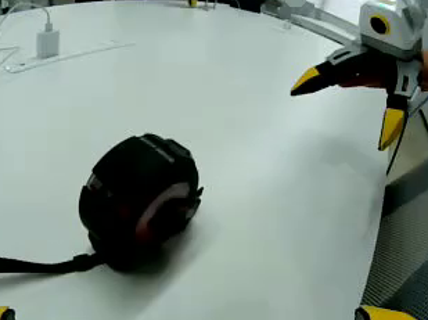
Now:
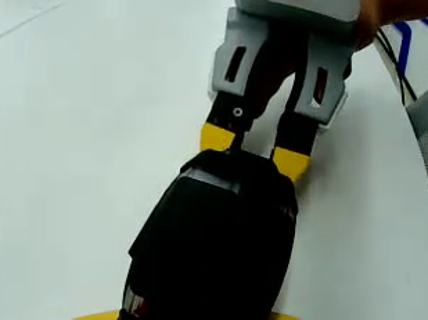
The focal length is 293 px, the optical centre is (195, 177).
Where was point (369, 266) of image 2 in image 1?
[278, 270]
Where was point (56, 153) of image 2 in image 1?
[94, 139]
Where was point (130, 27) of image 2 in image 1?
[179, 75]
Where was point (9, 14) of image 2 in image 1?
[93, 38]
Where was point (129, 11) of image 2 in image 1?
[184, 64]
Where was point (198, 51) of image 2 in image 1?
[221, 105]
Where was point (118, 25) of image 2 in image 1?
[171, 72]
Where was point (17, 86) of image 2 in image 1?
[84, 93]
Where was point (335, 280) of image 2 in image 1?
[243, 266]
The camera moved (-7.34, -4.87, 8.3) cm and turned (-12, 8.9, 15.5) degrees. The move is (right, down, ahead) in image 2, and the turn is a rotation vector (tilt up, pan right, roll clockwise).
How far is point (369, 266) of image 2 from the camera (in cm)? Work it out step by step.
Same point in image 1: (278, 270)
Lens distortion: too large to triangulate
Estimated depth ≈ 16.7 cm
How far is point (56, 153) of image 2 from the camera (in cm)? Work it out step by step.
Same point in image 1: (94, 139)
Lens distortion: too large to triangulate
Estimated depth ≈ 19.9 cm
